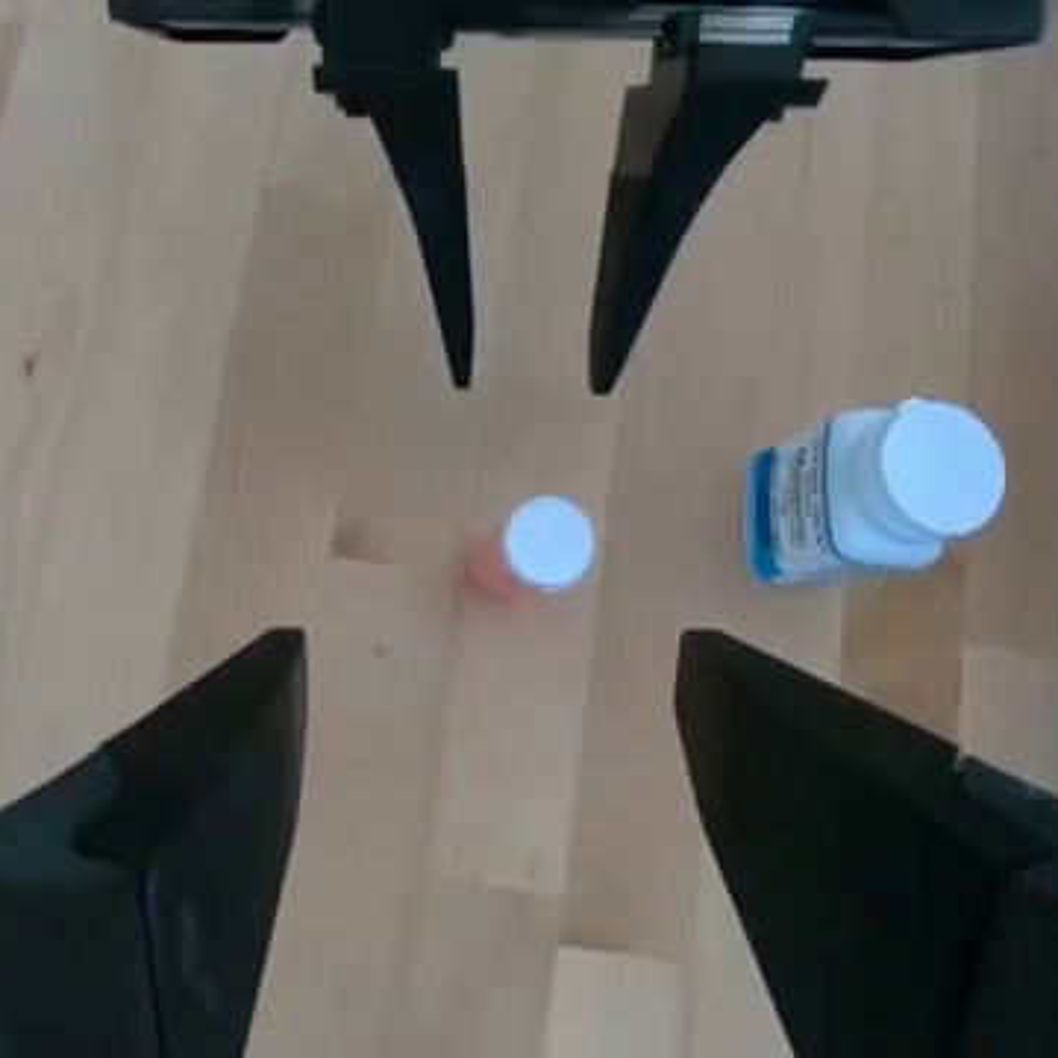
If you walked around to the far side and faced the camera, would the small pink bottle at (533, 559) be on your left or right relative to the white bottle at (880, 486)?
Right.
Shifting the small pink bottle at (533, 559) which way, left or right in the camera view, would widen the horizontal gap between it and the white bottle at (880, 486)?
Left.
